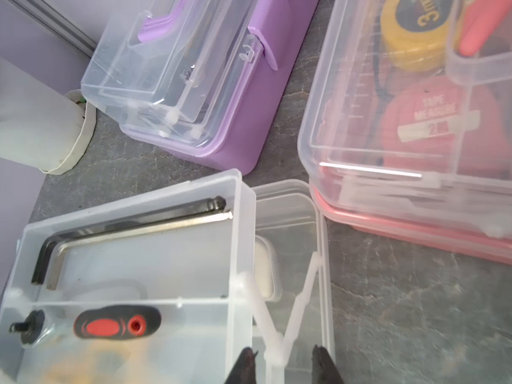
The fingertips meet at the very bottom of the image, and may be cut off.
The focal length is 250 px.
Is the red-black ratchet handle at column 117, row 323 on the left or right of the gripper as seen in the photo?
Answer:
left
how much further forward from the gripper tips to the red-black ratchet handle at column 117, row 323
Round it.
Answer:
0.04m
